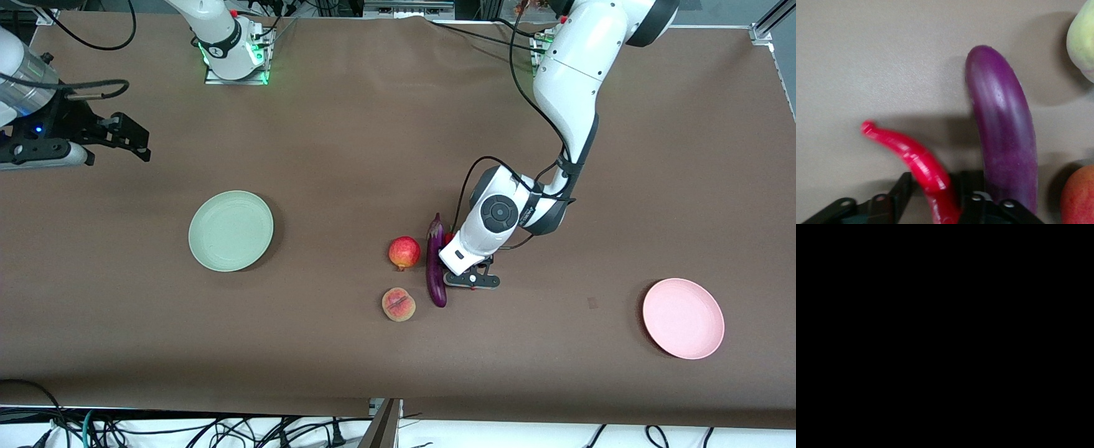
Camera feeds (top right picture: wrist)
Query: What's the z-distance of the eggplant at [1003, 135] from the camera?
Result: ~12 cm
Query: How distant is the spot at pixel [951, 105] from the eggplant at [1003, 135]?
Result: ~5 cm
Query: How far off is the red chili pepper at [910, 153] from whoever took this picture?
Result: ~14 cm
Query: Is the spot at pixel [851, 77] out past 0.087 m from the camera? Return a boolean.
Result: true
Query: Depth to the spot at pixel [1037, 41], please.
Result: ~16 cm
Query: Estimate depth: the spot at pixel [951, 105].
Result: ~15 cm
